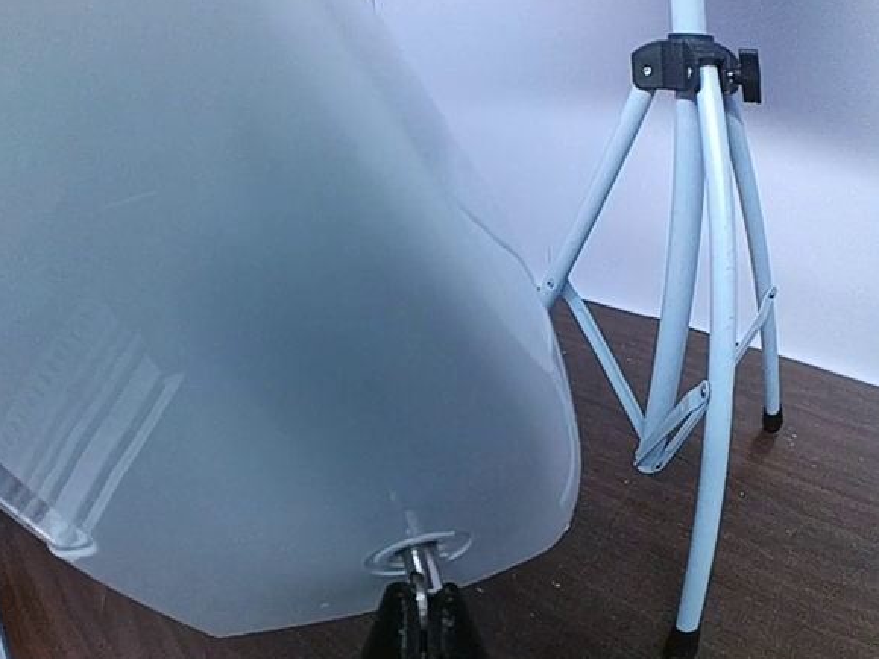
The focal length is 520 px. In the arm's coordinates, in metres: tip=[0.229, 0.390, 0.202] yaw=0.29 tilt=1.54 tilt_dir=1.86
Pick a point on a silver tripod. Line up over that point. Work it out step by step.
Silver tripod: at (686, 64)
Going straight down, the gripper lands at: (424, 603)
Offset right in the picture ≈ 0.144 m
Offset up in the picture ≈ 0.180 m
Picture right, in the arm's axes = (cos(yaw), sin(yaw)) = (cos(0.29), sin(0.29)) = (0.958, 0.286)
Picture up, in the arm's axes = (-sin(yaw), cos(yaw)) = (-0.286, 0.958)
Move = offset right * picture right + offset up * picture up = 0.144 * (0.958, 0.286) + 0.180 * (-0.286, 0.958) = (0.086, 0.214) m
Goal = tip + move = (0.229, 0.390) + (0.086, 0.214) = (0.315, 0.604) m
Length of the move = sqrt(0.086^2 + 0.214^2) = 0.231 m
Lined up already (within 0.02 m)? 0.231 >= 0.02, so no
